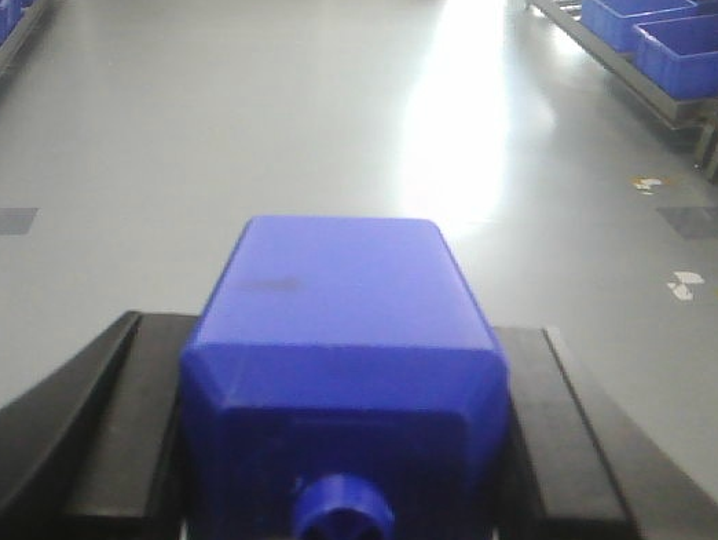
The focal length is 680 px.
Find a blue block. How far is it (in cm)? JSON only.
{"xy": [344, 371], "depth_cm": 8.4}
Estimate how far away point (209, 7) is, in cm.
357.6
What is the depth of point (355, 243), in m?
0.116
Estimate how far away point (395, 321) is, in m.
0.093
